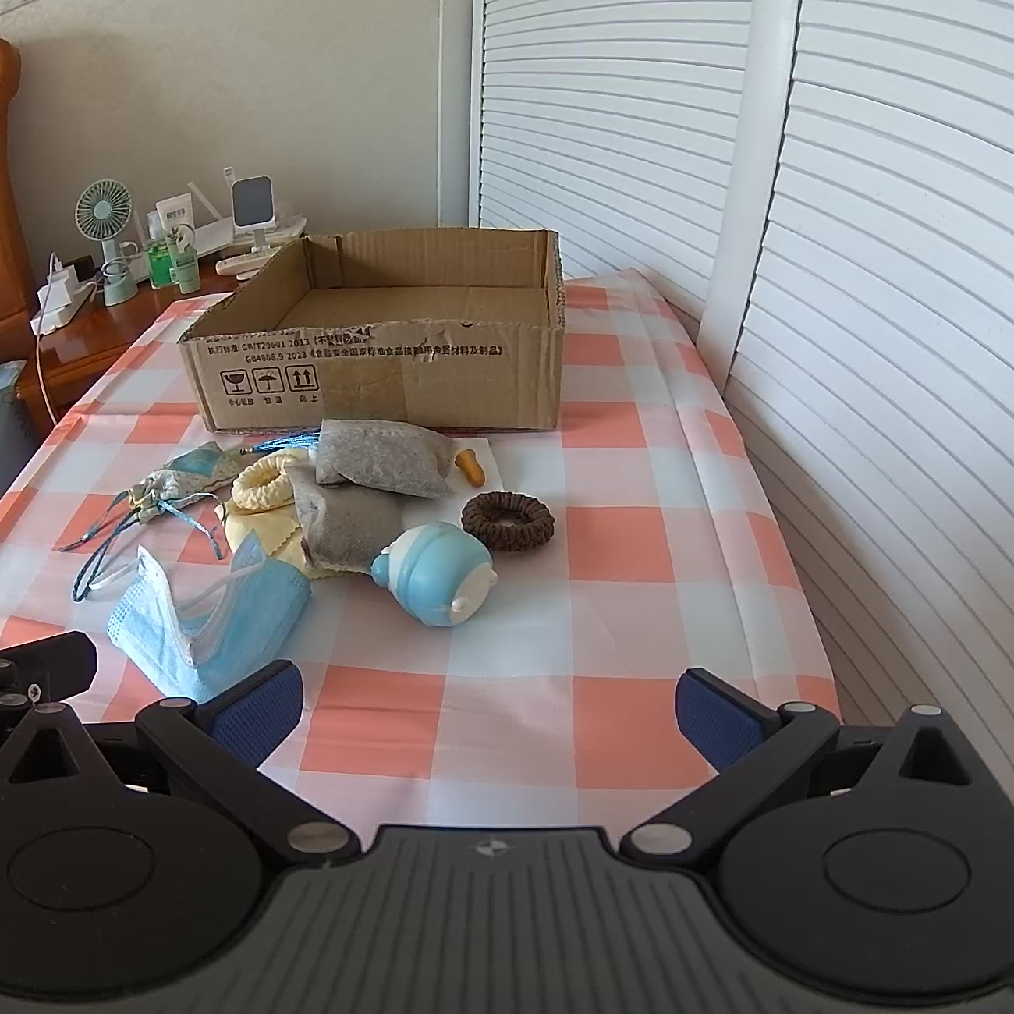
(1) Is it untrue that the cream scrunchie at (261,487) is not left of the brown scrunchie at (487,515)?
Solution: yes
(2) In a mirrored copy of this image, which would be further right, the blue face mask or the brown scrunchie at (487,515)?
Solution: the blue face mask
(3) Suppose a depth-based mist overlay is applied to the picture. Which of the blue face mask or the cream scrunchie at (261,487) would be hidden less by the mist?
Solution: the blue face mask
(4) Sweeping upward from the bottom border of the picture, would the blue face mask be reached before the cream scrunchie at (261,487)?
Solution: yes
